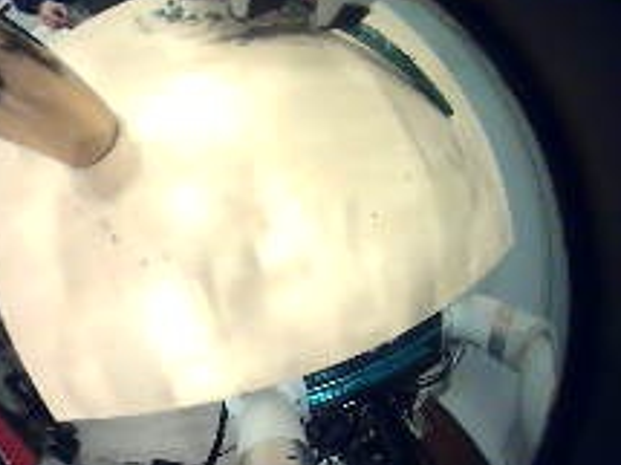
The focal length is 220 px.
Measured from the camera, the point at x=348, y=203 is 32cm away.
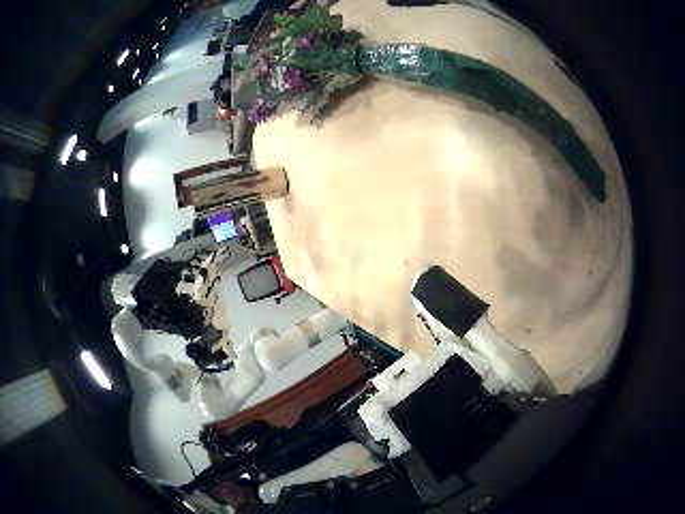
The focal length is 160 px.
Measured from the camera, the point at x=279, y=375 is 143cm away.
